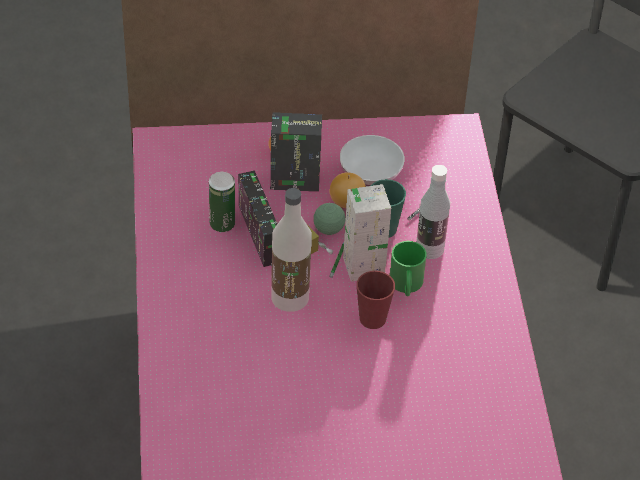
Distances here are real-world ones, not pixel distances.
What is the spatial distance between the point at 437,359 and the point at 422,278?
7.46 inches

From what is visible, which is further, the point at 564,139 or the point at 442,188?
the point at 564,139

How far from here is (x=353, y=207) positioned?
10.441 feet

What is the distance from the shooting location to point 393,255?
326.4cm

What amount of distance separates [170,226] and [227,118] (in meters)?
0.52

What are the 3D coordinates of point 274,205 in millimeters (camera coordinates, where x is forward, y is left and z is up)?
(3457, 96, 73)

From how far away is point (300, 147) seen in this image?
3.39 m

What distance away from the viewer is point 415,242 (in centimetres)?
329.0

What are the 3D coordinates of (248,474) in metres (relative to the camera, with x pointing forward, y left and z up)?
(2.999, 0.131, -0.431)

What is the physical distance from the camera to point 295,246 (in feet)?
10.24

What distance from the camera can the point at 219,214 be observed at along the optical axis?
335.5 centimetres

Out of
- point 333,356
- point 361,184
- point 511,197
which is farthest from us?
point 511,197

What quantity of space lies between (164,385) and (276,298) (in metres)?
0.29

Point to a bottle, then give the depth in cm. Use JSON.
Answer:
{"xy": [434, 214], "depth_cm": 326.9}

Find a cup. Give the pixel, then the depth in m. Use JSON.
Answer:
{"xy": [374, 298], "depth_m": 3.252}

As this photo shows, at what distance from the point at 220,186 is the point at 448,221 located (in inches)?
19.56

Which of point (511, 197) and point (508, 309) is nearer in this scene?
point (508, 309)

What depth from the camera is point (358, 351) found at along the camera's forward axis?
126.00 inches

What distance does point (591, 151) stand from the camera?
4.18 m
